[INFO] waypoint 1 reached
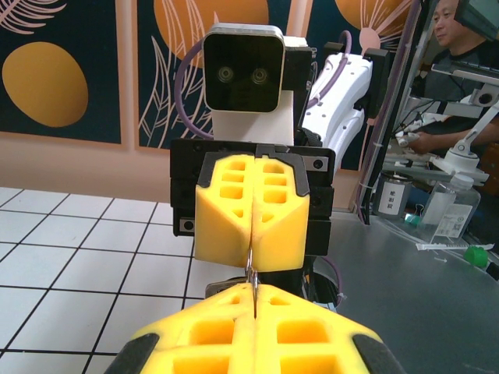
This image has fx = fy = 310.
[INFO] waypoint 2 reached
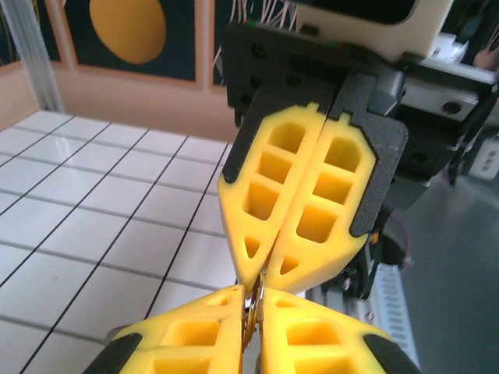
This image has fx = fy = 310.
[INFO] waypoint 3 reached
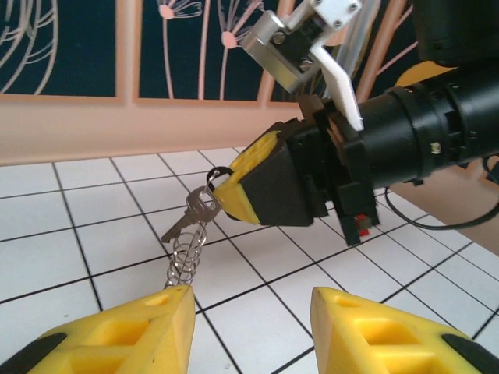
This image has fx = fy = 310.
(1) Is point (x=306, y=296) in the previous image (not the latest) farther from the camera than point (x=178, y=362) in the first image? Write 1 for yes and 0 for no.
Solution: 1
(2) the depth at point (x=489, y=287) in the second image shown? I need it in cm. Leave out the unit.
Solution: 47.0
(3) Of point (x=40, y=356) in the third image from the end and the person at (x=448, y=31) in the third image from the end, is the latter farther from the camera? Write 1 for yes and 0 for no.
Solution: 1
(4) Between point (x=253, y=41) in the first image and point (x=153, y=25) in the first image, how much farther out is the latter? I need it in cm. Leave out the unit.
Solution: 47.6
